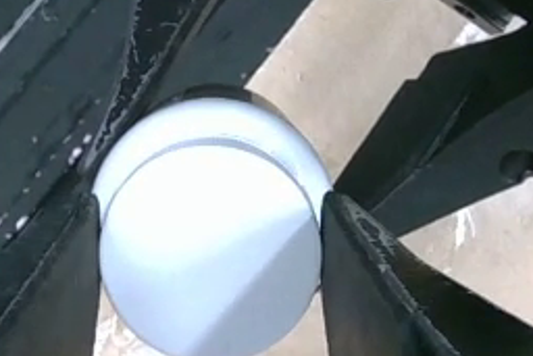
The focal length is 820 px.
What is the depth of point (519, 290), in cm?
37.4
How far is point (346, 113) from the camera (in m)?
0.387
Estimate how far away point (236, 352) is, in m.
0.140
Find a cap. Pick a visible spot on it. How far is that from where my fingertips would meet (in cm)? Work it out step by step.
Where the fingertips would meet: at (210, 213), depth ≈ 14.9 cm
Cap: at (207, 252), depth ≈ 13.8 cm
Ahead = object depth - fingertip depth = 13.8 - 14.9 = -1.1 cm
Right of the fingertips ≈ 0.0 cm
Down from the fingertips ≈ 0.5 cm
Distance = sqrt(ahead^2 + right^2 + down^2) = sqrt((-1.1)^2 + 0.0^2 + 0.5^2) = 1.2 cm
